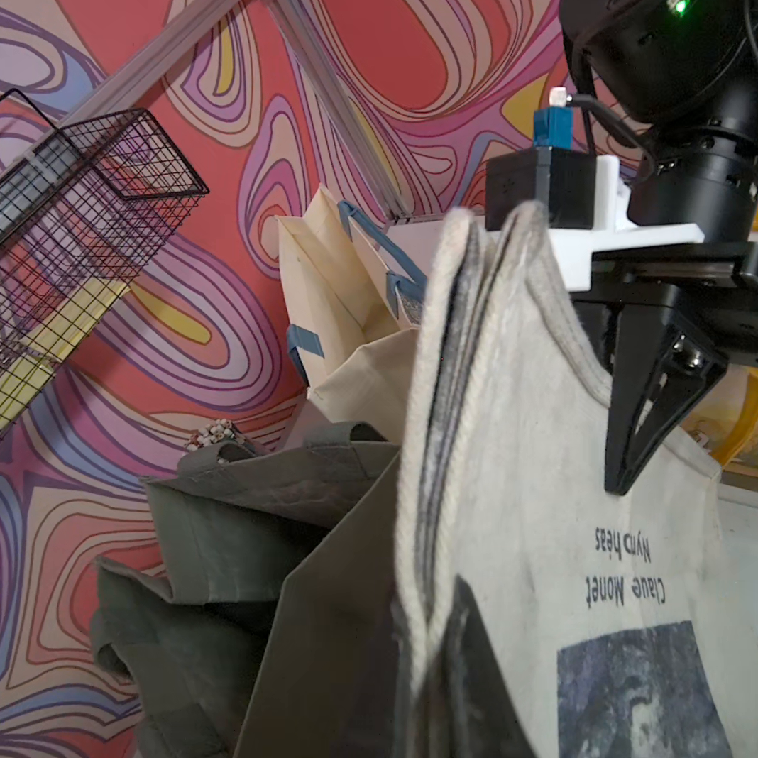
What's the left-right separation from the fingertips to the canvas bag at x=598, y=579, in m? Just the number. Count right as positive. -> 0.059
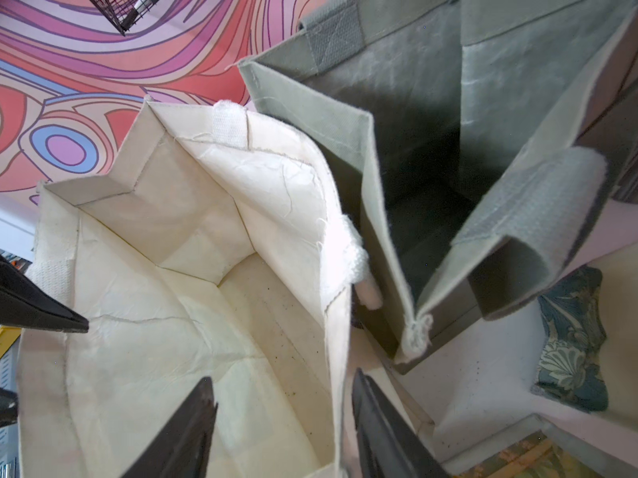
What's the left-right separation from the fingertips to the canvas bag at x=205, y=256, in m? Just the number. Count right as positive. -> -0.124
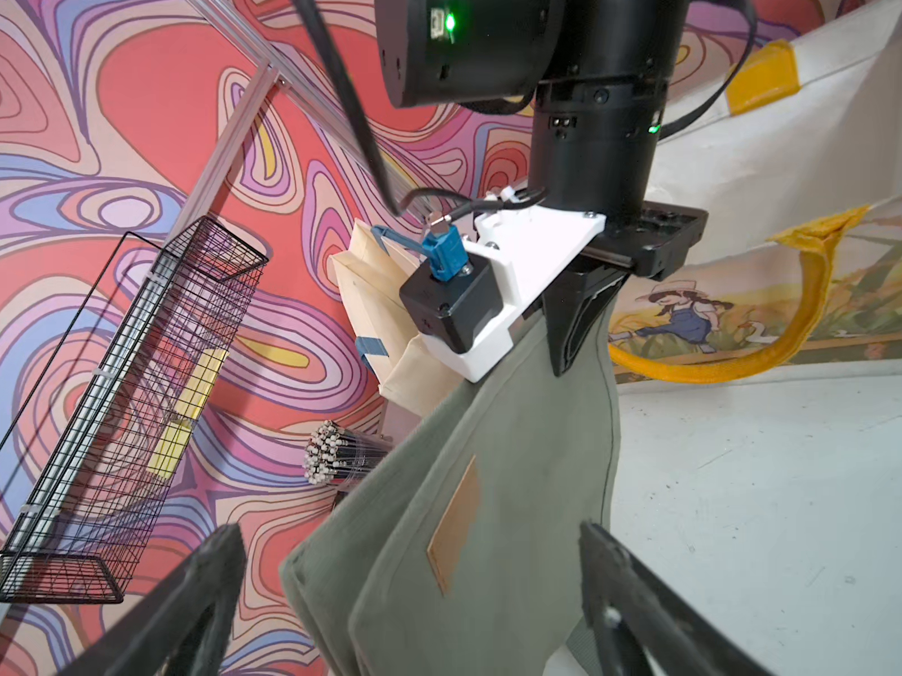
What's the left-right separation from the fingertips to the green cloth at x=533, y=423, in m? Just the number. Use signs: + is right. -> 0.072
